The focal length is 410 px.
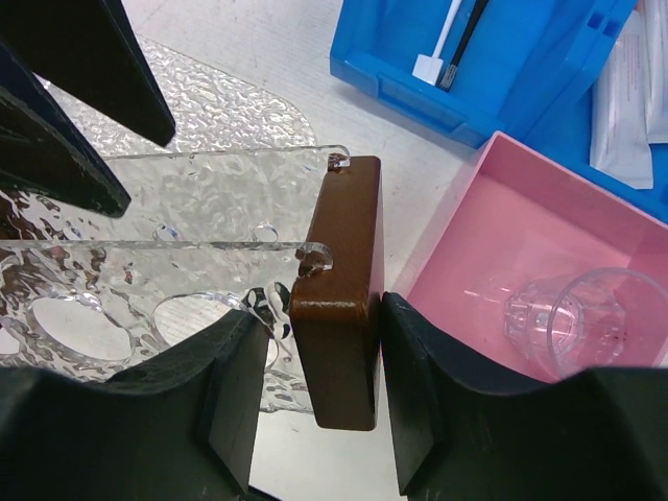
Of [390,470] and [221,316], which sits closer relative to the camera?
[221,316]

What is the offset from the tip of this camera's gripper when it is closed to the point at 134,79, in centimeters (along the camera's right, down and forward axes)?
(-7.5, -8.5, 1.0)

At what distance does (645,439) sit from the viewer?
0.030 meters

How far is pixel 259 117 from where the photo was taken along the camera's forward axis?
35.2 cm

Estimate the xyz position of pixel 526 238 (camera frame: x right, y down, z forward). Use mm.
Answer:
(162, -9, 340)

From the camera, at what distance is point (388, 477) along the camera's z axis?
33.3 cm

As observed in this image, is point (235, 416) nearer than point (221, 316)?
Yes

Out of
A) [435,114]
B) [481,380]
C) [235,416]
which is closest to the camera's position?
[481,380]

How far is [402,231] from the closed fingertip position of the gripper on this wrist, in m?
0.208

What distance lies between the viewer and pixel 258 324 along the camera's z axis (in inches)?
4.76

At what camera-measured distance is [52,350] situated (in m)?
0.143

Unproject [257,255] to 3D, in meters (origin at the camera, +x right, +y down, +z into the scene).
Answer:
(-0.018, 0.002, 0.101)

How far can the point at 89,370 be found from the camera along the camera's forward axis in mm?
146

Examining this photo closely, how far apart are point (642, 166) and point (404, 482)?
347 mm

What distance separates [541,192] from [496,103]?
8.6cm

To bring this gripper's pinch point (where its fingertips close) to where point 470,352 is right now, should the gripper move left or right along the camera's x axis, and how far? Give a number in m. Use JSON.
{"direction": "right", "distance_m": 0.033}

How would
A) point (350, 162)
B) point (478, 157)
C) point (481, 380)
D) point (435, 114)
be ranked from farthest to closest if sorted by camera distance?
point (435, 114), point (478, 157), point (350, 162), point (481, 380)

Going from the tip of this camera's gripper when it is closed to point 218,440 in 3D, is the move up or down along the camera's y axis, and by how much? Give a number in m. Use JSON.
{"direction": "down", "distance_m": 0.019}

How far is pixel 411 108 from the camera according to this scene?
321 mm

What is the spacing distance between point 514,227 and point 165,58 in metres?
0.333

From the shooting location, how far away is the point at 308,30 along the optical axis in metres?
0.357

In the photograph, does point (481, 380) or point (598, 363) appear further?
point (598, 363)

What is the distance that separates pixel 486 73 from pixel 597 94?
0.091 metres

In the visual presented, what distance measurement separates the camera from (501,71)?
0.347 metres

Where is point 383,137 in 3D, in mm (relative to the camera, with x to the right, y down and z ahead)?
(44, -95, 350)

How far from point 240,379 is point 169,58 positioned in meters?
0.347

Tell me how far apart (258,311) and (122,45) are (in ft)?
0.369
